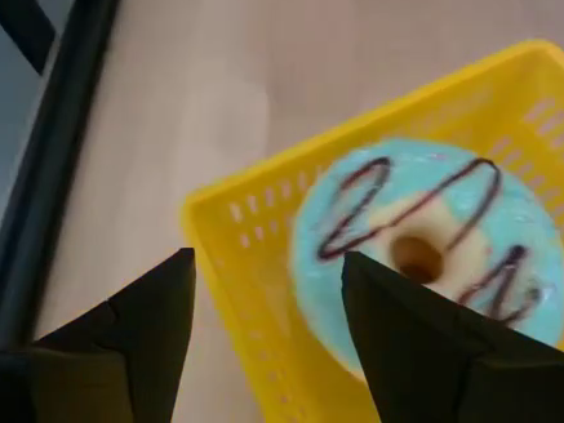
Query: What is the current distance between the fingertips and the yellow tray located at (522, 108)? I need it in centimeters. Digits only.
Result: 13.5
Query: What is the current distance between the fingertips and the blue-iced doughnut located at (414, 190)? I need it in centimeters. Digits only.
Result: 5.8
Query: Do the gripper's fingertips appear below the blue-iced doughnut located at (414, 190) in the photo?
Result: yes
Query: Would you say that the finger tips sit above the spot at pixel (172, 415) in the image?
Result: yes
